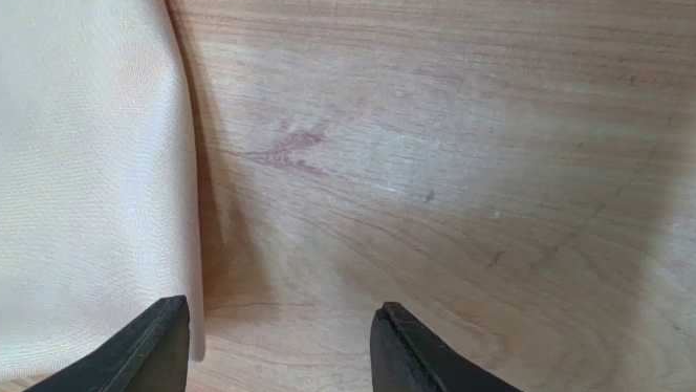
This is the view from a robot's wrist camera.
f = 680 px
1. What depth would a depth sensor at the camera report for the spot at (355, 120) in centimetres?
Approx. 16.3 cm
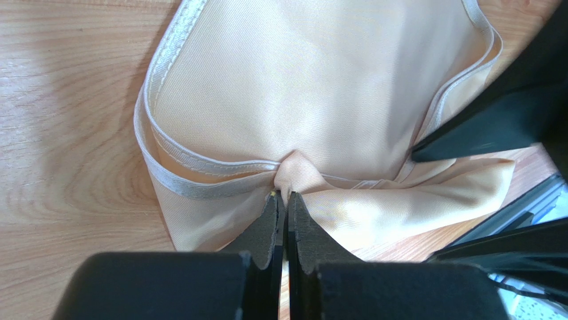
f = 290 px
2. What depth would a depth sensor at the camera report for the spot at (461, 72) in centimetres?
Approx. 22.6 cm
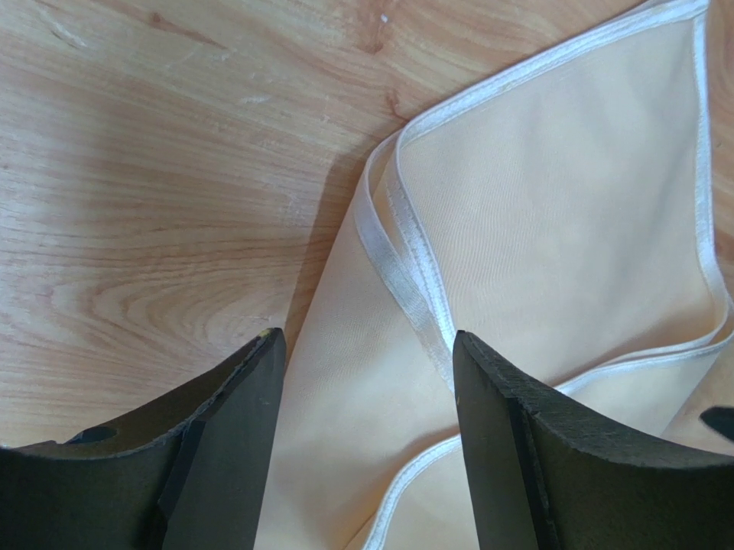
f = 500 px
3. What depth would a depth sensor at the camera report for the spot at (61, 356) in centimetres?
Approx. 14.7 cm
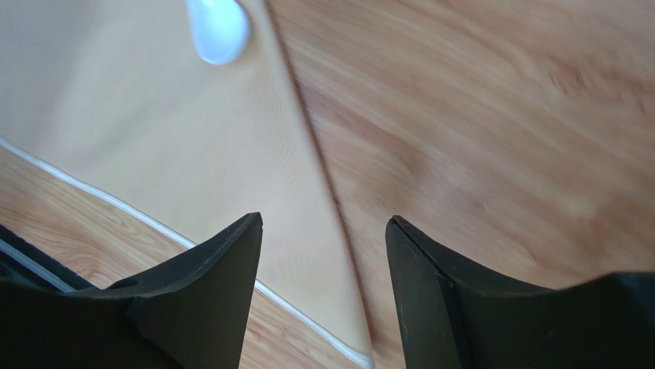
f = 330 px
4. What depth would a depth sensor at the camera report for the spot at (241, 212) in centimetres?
Approx. 27.7 cm
